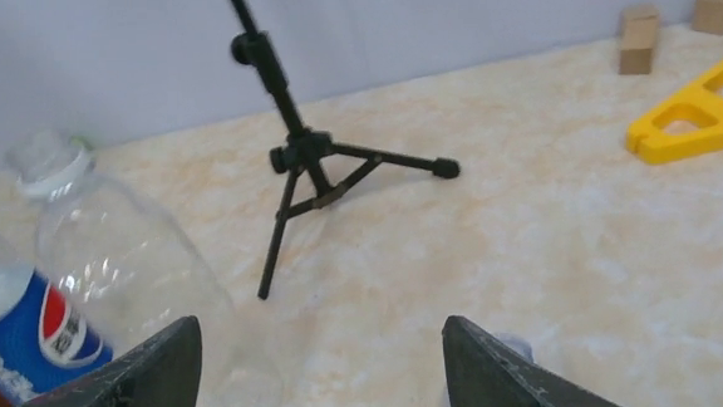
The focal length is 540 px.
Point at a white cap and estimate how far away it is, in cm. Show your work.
Pixel: (50, 160)
Edges: (18, 180), (76, 143)
Span in the image = sqrt((76 - 18)**2 + (180 - 143)**2) = 69 px
Physical span ~ 2.8 cm
Distance from the camera = focal length * physical span / span in the image = 540 * 2.8 / 69 = 21.9 cm
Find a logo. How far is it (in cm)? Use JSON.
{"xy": [62, 325], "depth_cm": 29.7}
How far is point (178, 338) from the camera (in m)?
0.127
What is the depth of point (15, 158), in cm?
21.6
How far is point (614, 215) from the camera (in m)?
0.369
